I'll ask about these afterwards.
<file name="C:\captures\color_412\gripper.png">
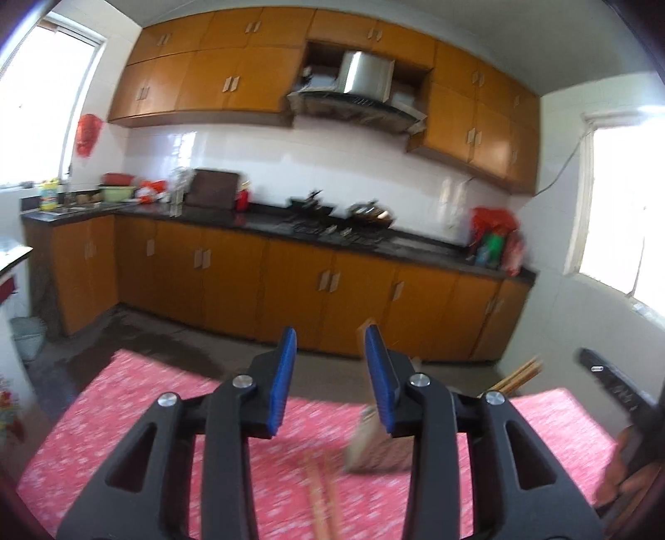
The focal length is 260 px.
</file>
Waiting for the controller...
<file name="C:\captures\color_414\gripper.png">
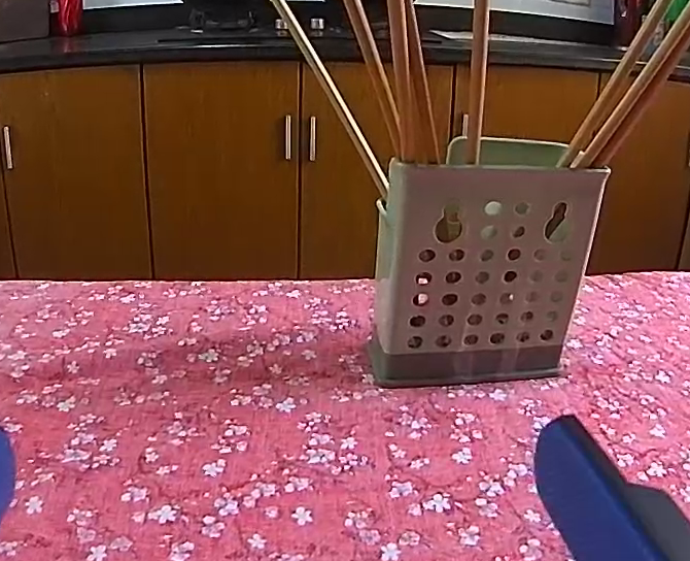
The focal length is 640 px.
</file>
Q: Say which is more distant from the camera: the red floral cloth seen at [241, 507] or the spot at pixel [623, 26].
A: The spot at pixel [623, 26]
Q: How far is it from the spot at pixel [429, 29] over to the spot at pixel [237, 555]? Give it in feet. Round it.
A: 6 ft
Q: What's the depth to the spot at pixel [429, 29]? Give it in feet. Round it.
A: 6 ft
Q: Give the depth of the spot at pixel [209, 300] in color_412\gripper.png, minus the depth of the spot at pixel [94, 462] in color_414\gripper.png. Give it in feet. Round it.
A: 4 ft
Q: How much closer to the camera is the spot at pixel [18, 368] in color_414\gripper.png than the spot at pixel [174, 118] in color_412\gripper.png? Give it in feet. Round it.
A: 3 ft
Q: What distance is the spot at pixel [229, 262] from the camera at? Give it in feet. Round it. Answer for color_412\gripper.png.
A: 4 ft
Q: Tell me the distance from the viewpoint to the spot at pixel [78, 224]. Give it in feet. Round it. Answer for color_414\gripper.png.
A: 5 ft
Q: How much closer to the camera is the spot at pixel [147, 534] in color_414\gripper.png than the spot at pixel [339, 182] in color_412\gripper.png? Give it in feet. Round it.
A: 5 ft
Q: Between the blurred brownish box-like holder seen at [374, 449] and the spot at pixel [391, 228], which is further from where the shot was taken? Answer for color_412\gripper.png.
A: The spot at pixel [391, 228]
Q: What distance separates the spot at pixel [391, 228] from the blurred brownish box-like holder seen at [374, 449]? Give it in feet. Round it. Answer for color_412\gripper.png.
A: 6 ft
